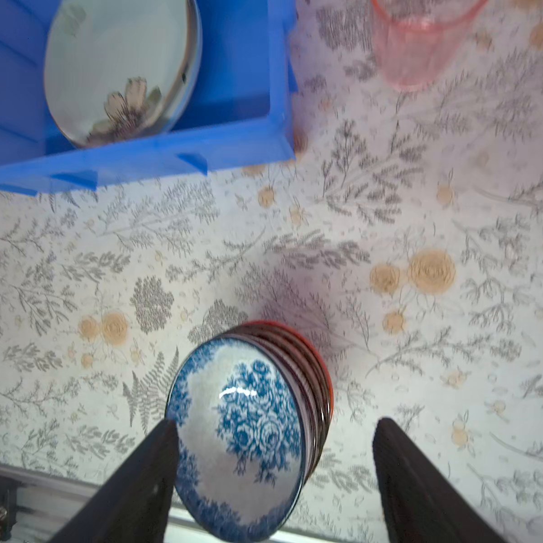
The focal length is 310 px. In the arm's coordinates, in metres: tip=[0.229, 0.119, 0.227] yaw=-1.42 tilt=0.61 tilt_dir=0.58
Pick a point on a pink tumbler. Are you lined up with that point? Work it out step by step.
Pink tumbler: pixel (400, 44)
Going straight down, the gripper lands at: (333, 337)
Gap right in the image ≈ 0.059 m
Gap up in the image ≈ 0.209 m
Image right, in the arm's axes = (cos(yaw), sin(yaw)) = (cos(-1.42), sin(-1.42)) = (0.150, -0.989)
Image up, in the arm's axes = (-sin(yaw), cos(yaw)) = (0.989, 0.150)
Move = gap right · image right + gap up · image up = 0.059 · (0.150, -0.989) + 0.209 · (0.989, 0.150) = (0.216, -0.027) m
Target = tip + move = (0.229, 0.119) + (0.216, -0.027) = (0.445, 0.092) m
Distance to move = √(0.216² + (-0.027)²) = 0.218 m
Lined up (within 0.02 m)? 0.218 ≥ 0.02, so no
